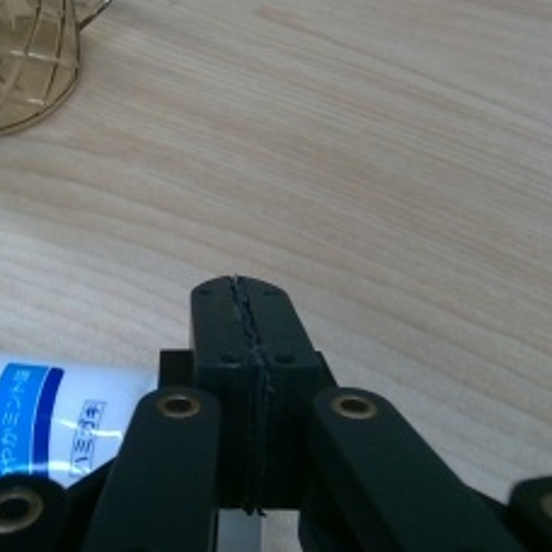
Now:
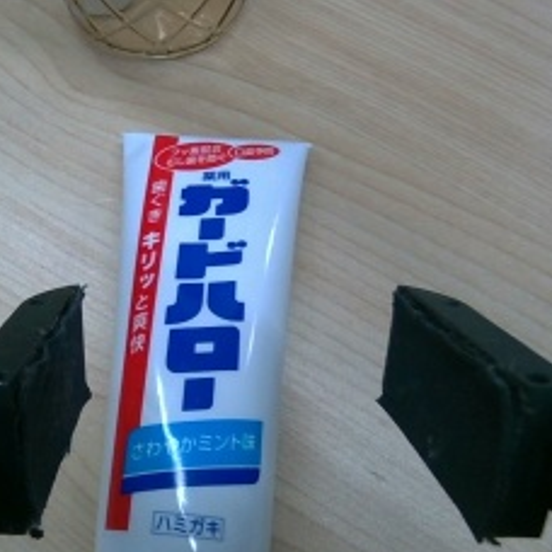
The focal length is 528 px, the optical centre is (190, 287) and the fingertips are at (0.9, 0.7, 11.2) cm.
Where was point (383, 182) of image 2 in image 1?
[217, 237]
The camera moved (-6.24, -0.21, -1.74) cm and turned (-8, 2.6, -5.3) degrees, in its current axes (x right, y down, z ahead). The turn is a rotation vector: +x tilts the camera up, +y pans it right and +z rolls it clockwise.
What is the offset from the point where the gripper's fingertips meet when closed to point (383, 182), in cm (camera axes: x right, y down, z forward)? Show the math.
In image 1: (217, 237)
Lens distortion: small
Corrected for the turn = (217, 237) rotated by (8, -2.6, 5.3) degrees = (201, 163)
Parallax in x = 201 - 383 = -182 px
Pixels from centre = 201 - 190 = 11 px
Depth = (focal length · move right - pixels from centre · move ahead) / parallax = (528 · (-6.24) - 11 · (-1.74)) / (-182) = (-3294.72 - (-19.14)) / (-182) = -3275.58 / (-182) = 18.0 cm
Right of the camera = (x - centre x) · depth / focal length = (383 - 190) · 18.0 / 528 = 6.6 cm
Down from the camera = (y - centre y) · depth / focal length = (182 - 287) · 18.0 / 528 = -3.6 cm
From the fingertips = (right, down, depth) - fingertips = (6.6, -3.6, 18.0) - (0.9, 0.7, 11.2) = (5.7, -4.3, 6.8) cm
Between the fingers? no
